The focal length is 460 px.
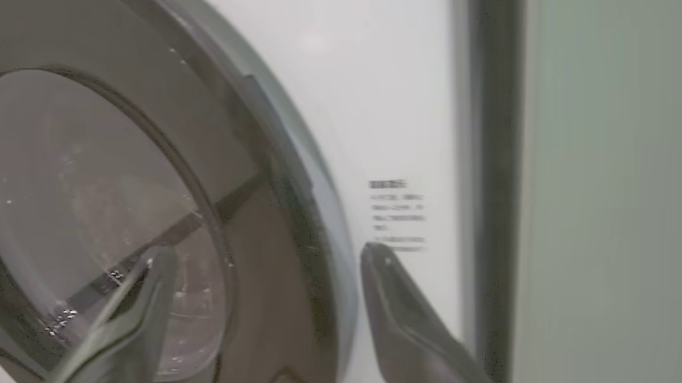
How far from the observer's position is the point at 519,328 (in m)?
0.308

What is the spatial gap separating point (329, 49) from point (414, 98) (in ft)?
0.174

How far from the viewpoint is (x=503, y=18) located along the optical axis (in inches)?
9.50

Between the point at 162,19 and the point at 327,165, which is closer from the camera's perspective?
the point at 162,19

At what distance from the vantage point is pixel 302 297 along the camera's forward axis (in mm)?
281

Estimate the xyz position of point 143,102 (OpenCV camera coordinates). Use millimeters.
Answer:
(-120, -55, 268)

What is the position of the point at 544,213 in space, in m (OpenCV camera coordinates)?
(0.112, 0.013, 0.275)

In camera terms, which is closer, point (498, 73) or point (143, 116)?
point (498, 73)

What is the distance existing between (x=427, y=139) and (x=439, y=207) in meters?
0.041

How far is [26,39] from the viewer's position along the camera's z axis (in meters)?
0.283

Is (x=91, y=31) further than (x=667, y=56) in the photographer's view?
Yes

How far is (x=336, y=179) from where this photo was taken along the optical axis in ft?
0.938

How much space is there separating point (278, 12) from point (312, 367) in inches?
8.72

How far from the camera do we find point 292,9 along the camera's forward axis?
25.5cm

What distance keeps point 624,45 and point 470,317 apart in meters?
0.166

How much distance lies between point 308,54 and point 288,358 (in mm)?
196

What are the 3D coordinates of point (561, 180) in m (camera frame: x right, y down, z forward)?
(0.116, -0.005, 0.264)

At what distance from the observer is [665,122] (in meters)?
0.241

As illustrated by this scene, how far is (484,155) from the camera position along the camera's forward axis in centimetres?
26.2

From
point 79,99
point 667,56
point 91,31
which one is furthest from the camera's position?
point 79,99

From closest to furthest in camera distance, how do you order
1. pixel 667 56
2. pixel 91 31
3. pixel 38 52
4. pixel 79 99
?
pixel 667 56
pixel 91 31
pixel 38 52
pixel 79 99

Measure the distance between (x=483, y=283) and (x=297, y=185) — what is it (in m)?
0.131

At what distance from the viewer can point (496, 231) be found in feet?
0.928
